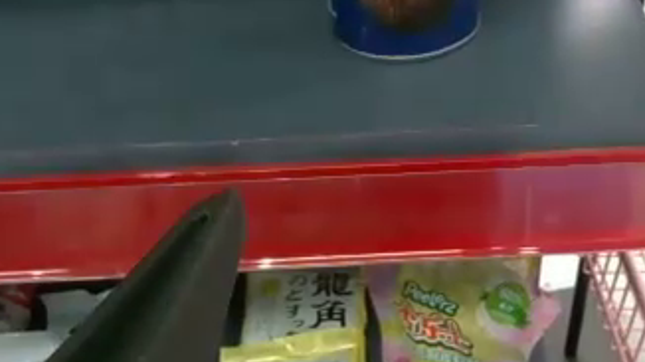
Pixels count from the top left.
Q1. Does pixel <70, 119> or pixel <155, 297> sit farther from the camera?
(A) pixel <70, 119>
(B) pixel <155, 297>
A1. (A)

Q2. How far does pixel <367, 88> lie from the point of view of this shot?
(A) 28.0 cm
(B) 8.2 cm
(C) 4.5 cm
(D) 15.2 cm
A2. (A)

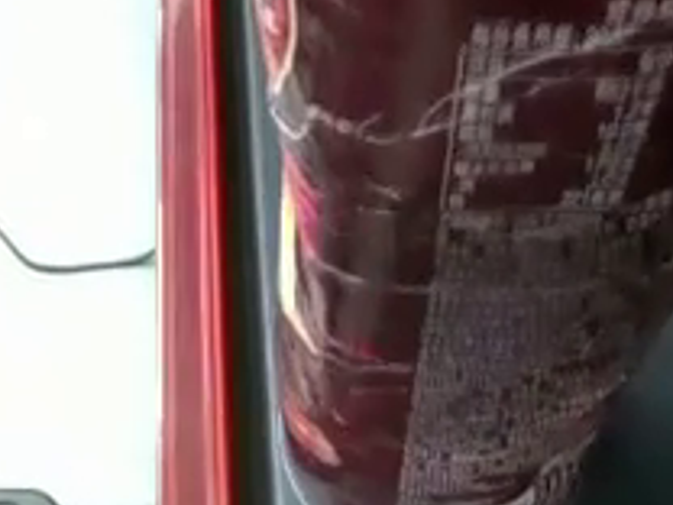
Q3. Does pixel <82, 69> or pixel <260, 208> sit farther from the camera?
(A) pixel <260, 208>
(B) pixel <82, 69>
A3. (B)

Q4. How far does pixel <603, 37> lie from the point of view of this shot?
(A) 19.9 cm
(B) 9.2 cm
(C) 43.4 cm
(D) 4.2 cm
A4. (B)

